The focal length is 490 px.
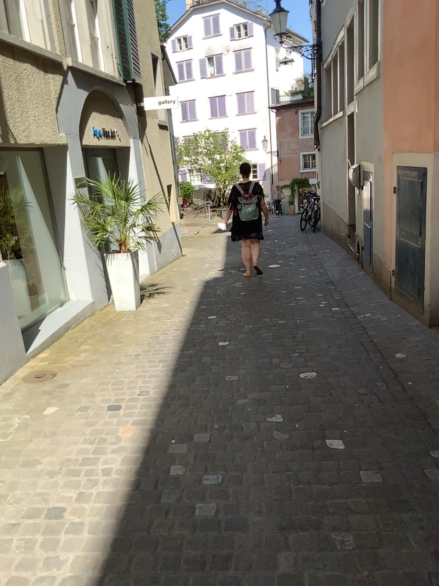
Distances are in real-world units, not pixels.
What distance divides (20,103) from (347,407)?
12.4 ft

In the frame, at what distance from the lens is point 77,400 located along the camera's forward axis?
331cm

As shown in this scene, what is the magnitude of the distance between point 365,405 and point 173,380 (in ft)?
4.48

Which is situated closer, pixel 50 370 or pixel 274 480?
pixel 274 480

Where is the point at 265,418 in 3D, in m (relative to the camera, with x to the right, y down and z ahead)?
(0.27, 0.77, 2.92)

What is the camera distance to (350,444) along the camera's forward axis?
260 centimetres

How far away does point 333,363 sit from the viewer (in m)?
3.71

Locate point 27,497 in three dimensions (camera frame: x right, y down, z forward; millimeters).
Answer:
(-917, 975, 2311)

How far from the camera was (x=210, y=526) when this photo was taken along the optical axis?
80.7 inches

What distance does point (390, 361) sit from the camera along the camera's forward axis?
3643mm

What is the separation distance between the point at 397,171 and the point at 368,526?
350 cm

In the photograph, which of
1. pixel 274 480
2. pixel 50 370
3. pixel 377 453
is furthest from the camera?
pixel 50 370

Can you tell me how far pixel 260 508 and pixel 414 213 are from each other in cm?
306

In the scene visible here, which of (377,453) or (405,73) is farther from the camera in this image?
(405,73)

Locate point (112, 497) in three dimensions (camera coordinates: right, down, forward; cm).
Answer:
(-51, 96, 228)

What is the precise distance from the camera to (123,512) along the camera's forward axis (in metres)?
2.16

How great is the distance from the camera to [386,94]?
438cm

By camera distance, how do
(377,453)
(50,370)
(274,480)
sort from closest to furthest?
1. (274,480)
2. (377,453)
3. (50,370)

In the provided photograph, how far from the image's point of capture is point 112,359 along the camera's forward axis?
13.4ft

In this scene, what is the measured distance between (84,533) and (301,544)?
0.90 m

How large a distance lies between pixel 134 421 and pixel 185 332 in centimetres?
181

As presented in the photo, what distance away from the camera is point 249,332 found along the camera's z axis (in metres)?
4.64
